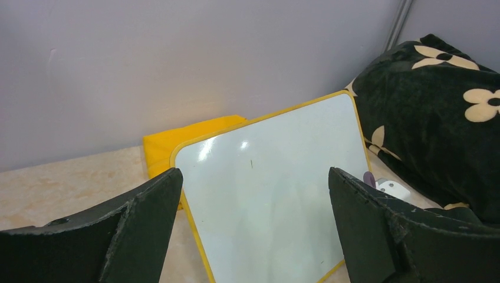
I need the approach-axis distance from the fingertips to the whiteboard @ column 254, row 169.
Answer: About 113 mm along the axis.
